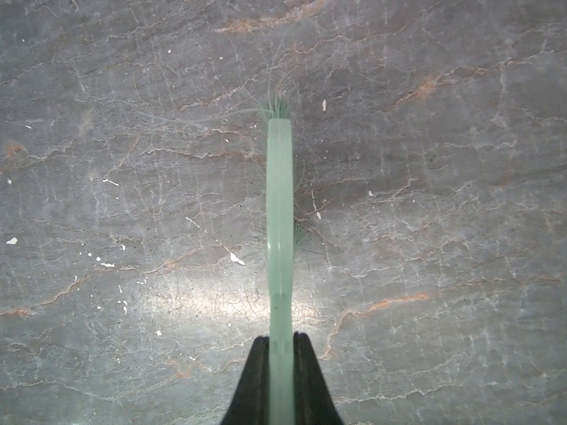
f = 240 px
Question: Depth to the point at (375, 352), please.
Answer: Approx. 8.7 inches

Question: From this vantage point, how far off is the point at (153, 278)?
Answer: Approx. 8.8 inches

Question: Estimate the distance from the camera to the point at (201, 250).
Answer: Approx. 8.7 inches

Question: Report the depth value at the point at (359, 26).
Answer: Approx. 7.9 inches

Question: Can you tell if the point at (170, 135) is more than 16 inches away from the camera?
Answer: Nope

